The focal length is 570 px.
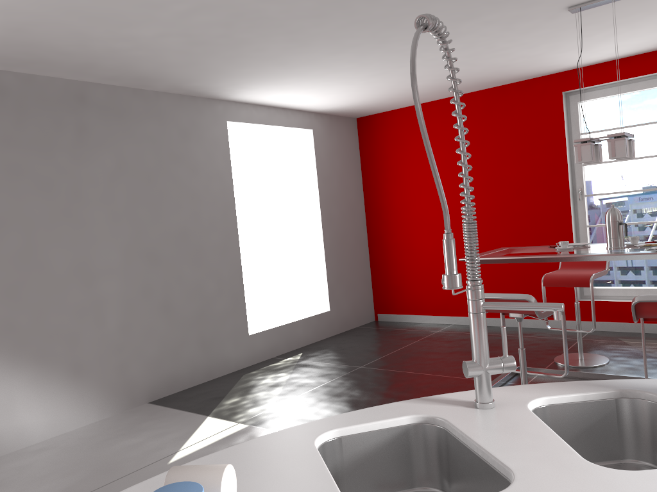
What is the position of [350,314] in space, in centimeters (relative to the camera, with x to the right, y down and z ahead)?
(27, 83, 693)

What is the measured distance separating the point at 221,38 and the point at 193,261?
6.98 feet

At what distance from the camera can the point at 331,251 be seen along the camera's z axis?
21.9 ft

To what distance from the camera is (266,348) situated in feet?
19.0

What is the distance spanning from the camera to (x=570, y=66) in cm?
547

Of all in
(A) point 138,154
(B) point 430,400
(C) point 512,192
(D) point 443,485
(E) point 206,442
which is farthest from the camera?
(C) point 512,192

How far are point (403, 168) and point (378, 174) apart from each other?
1.16ft

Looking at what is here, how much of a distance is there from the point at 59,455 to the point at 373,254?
442cm

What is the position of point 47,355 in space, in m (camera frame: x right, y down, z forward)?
(-2.01, 0.79, 4.06)

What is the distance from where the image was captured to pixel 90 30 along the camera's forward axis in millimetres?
3328

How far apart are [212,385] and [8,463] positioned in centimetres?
171

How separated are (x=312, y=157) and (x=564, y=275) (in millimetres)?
3134

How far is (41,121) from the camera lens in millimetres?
4104

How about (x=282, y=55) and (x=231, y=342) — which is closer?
(x=282, y=55)

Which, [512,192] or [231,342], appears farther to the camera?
[512,192]

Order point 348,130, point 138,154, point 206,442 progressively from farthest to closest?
point 348,130, point 138,154, point 206,442

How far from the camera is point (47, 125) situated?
414cm

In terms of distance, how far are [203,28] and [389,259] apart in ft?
13.8

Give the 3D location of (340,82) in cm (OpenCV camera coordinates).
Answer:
(11, -150, 523)

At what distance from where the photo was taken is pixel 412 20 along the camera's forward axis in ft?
12.1

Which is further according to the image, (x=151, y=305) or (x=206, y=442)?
(x=151, y=305)

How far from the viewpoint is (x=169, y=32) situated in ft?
11.4

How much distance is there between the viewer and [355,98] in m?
6.01
